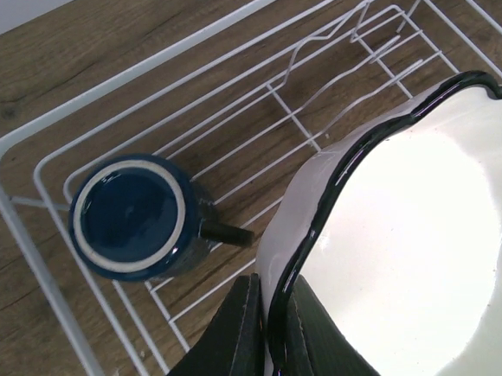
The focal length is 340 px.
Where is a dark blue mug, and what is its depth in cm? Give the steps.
Location: (143, 224)
Edge pixels: (108, 277), (194, 182)
Apparent span = sqrt((194 - 108)^2 + (277 - 182)^2) = 128 px
Real span ≈ 7.7 cm
Depth = focal length * real span / apparent span = 340 * 7.7 / 128 = 20.5 cm
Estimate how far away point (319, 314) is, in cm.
6.8
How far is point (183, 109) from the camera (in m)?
0.345
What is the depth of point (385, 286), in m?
0.136
